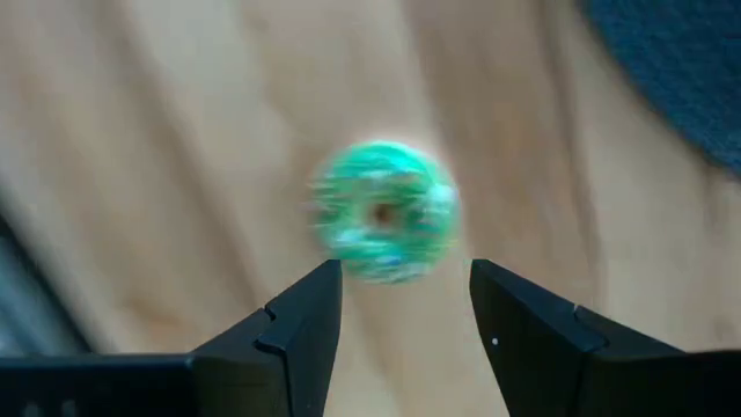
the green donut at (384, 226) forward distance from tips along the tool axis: 0.023 meters
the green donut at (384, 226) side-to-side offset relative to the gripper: left 0.007 meters
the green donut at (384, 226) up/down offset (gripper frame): up 0.005 meters
